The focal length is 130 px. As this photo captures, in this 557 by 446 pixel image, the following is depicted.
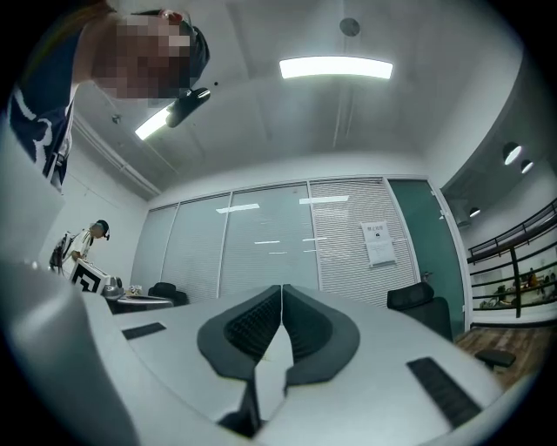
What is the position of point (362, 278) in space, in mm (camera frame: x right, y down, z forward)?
(809, 548, 1121)

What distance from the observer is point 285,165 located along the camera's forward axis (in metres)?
1.89

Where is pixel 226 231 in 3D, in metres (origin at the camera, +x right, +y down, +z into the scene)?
(-0.676, 0.109, 1.598)

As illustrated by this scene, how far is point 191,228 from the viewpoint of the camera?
1.73 meters

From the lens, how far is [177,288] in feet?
4.54

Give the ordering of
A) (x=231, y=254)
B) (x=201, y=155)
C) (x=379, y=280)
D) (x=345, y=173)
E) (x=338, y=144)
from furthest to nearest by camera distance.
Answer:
(x=201, y=155)
(x=338, y=144)
(x=345, y=173)
(x=231, y=254)
(x=379, y=280)

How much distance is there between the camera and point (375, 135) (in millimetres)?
1900

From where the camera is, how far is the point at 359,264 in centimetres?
118.0

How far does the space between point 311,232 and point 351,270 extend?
1.877ft

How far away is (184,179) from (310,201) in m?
2.48

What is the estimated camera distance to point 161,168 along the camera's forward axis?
2422 mm

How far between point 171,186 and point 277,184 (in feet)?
7.83

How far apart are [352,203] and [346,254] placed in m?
0.63

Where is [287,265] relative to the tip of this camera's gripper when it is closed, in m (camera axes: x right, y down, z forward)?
(0.083, 0.383, 1.204)

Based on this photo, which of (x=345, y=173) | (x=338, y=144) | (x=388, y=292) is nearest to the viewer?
(x=388, y=292)

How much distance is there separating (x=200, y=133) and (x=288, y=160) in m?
1.85

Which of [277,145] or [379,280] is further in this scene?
[277,145]

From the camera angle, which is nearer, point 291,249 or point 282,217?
point 291,249

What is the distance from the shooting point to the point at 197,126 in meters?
1.93

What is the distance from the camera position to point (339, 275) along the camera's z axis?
117.8 cm

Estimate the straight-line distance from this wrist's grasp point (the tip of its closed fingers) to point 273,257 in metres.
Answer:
1.30

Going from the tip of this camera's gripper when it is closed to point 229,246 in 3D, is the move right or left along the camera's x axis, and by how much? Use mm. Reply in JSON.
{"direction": "left", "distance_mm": 602}

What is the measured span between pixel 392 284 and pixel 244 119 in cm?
314.9

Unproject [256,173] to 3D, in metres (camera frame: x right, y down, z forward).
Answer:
(-0.365, -0.746, 1.928)

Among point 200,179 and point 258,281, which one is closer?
point 258,281

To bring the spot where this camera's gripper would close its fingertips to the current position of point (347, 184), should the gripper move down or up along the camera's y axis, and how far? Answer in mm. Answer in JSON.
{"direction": "up", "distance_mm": 557}

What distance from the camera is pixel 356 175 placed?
1586mm
